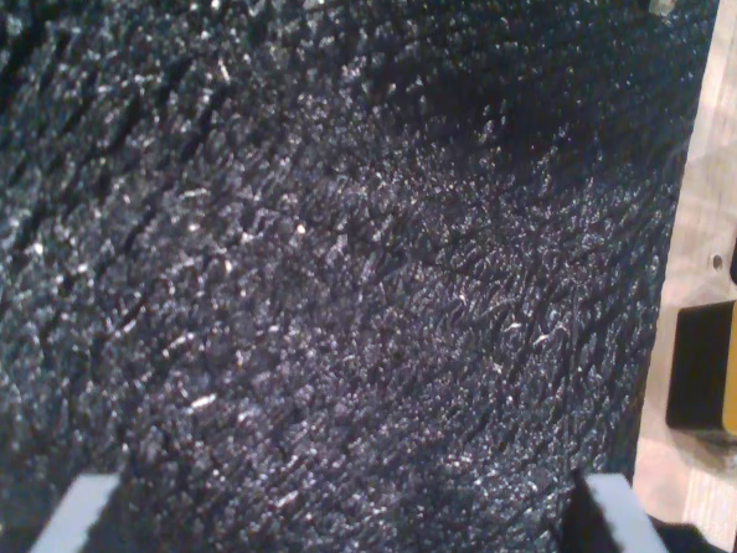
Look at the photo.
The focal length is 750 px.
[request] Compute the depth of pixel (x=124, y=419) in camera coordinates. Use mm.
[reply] 197
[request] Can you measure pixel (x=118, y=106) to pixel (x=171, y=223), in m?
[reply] 0.036
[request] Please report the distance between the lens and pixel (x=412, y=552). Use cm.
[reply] 22.8
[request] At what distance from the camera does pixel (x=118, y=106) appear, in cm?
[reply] 21.3
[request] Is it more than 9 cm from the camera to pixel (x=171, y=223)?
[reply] Yes
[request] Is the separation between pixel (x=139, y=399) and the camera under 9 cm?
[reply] No
